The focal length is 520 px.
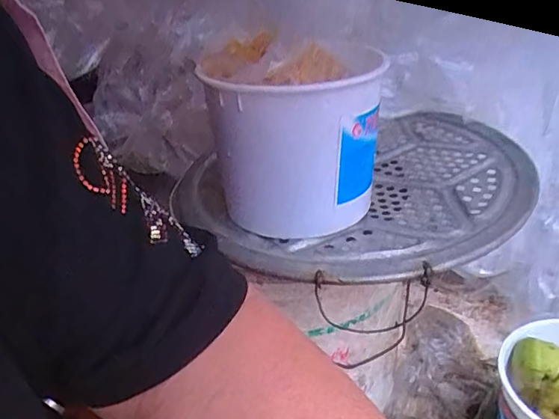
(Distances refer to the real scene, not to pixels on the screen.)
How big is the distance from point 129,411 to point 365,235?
1.133 ft

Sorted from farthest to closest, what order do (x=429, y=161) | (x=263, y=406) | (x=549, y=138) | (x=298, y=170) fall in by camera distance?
(x=549, y=138) → (x=429, y=161) → (x=298, y=170) → (x=263, y=406)

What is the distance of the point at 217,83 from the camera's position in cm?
48.3

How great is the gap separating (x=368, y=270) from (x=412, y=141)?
311 millimetres

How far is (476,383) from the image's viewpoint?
807mm

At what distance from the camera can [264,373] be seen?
226mm

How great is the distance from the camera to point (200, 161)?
0.692m

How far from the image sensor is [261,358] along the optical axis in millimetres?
232

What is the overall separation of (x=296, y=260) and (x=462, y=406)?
1.469 feet

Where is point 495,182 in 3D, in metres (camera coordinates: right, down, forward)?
(0.248, -0.031, 0.603)

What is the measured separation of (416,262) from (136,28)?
1.826ft

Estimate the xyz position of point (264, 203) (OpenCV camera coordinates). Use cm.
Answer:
(-1.5, -0.7, 54.3)

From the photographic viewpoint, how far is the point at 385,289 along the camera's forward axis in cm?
61.7

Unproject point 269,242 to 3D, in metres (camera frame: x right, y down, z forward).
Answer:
(-0.011, 0.034, 0.547)

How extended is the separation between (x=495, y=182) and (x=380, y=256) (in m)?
0.200

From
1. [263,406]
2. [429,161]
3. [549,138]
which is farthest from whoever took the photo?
[549,138]

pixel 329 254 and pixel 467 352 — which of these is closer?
pixel 329 254

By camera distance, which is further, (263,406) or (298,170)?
(298,170)

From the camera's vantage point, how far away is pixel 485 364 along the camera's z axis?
834mm

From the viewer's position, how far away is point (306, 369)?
0.758 ft

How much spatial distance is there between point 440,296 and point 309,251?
0.605 m

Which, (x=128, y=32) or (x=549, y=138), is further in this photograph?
(x=549, y=138)

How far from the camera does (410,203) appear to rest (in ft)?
1.939
